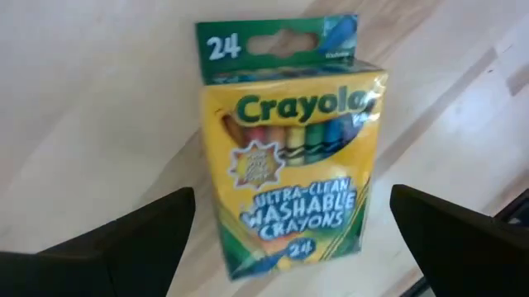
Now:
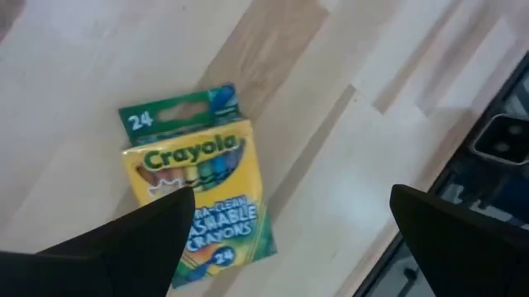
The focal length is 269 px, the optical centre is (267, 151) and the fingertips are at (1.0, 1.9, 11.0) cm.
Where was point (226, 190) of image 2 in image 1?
[330, 168]
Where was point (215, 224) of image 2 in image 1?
[302, 210]
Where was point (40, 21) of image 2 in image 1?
out of view
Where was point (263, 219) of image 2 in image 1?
[358, 210]
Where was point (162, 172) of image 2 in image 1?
[257, 130]
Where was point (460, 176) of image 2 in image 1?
out of view
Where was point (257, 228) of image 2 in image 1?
[349, 220]
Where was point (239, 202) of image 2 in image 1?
[340, 186]
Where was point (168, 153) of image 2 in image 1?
[271, 103]
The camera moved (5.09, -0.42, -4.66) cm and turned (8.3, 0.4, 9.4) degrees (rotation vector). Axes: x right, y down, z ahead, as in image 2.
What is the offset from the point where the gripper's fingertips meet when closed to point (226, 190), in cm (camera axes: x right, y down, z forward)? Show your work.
Match in image 1: (330, 168)
Lens distortion: small
With the camera's turn undone = (330, 168) rotated by (-8.3, -0.4, -9.4) degrees = (334, 197)
Shift in x = 334 - 226 = 108 px
Pixels from centre = 334 - 267 = 67 px
Depth = (focal length * move right - pixels from centre * move ahead) / shift = (269 * 5.09 - 67 * (-4.66)) / 108 = (1369.21 - (-312.22)) / 108 = 1681.43 / 108 = 15.6 cm
Right of the camera = (x - centre x) * depth / focal length = (226 - 267) * 15.6 / 269 = -2.4 cm
Down from the camera = (y - centre y) * depth / focal length = (190 - 151) * 15.6 / 269 = 2.3 cm
From the fingertips = (right, down, depth) - fingertips = (-2.4, 2.3, 15.6) - (1.0, 1.9, 11.0) = (-3.4, 0.4, 4.6) cm
Would the fingertips close on that exact spot? no
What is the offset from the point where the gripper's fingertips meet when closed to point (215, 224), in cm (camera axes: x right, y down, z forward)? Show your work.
Match in image 1: (302, 210)
Lens distortion: small
With the camera's turn undone = (302, 210) rotated by (-8.3, -0.4, -9.4) degrees = (314, 245)
Shift in x = 314 - 215 = 99 px
Pixels from centre = 314 - 267 = 47 px
Depth = (focal length * move right - pixels from centre * move ahead) / shift = (269 * 5.09 - 47 * (-4.66)) / 99 = (1369.21 - (-219.02)) / 99 = 1588.23 / 99 = 16.0 cm
Right of the camera = (x - centre x) * depth / focal length = (215 - 267) * 16.0 / 269 = -3.1 cm
Down from the camera = (y - centre y) * depth / focal length = (224 - 151) * 16.0 / 269 = 4.3 cm
From the fingertips = (right, down, depth) - fingertips = (-3.1, 4.3, 16.0) - (1.0, 1.9, 11.0) = (-4.1, 2.4, 5.0) cm
Would the fingertips close on that exact spot? no
